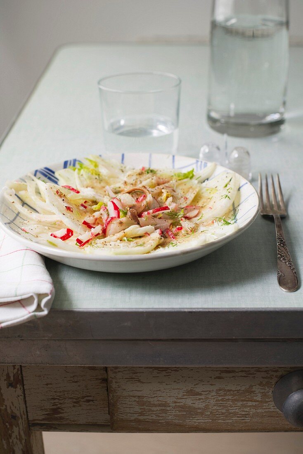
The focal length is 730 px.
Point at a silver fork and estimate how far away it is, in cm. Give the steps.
Position in the image: (281, 246)
Opposite edges: (266, 174), (290, 290)
Span in the image = sqrt((290 - 266)^2 + (290 - 174)^2) = 118 px
True span ≈ 10.8 cm
Distance = focal length * true span / span in the image = 730 * 10.8 / 118 = 66.8 cm
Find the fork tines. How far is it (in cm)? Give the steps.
Position in the image: (274, 202)
Opposite edges: (265, 173), (275, 213)
Span in the image = sqrt((275 - 265)^2 + (213 - 173)^2) = 41 px
True span ≈ 4.3 cm
Distance = focal length * true span / span in the image = 730 * 4.3 / 41 = 76.6 cm
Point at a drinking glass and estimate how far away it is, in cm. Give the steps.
Position in the image: (140, 112)
Opposite edges: (127, 74), (154, 152)
Span in the image = sqrt((154 - 127)^2 + (152 - 74)^2) = 83 px
True span ≈ 10.3 cm
Distance = focal length * true span / span in the image = 730 * 10.3 / 83 = 90.6 cm
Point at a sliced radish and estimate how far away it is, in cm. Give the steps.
Position in the image: (155, 211)
Opposite edges: (140, 215), (169, 207)
Span in the image = sqrt((169 - 140)^2 + (215 - 207)^2) = 30 px
True span ≈ 2.8 cm
Distance = focal length * true span / span in the image = 730 * 2.8 / 30 = 68.1 cm
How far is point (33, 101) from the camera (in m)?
1.187
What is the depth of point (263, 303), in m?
0.611
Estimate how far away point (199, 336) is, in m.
0.611
